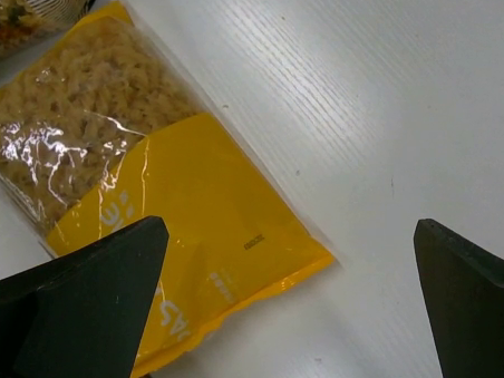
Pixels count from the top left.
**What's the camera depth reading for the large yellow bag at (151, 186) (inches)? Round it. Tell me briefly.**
Roughly 12 inches.

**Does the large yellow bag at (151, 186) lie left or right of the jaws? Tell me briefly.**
I'm going with left.

